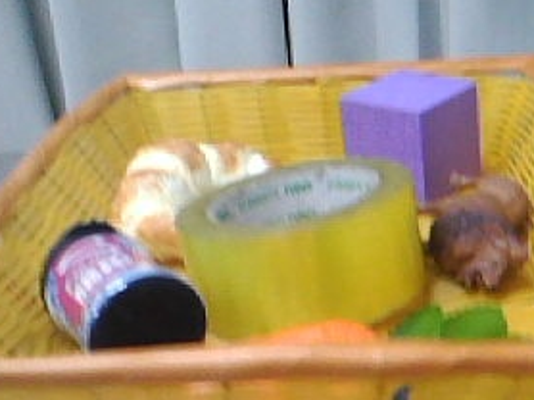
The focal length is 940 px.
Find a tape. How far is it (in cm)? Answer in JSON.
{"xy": [310, 241], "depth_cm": 38.7}
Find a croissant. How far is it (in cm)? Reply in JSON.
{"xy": [169, 174], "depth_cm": 50.3}
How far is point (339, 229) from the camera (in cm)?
39.0
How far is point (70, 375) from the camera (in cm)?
26.7
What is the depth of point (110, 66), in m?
0.773
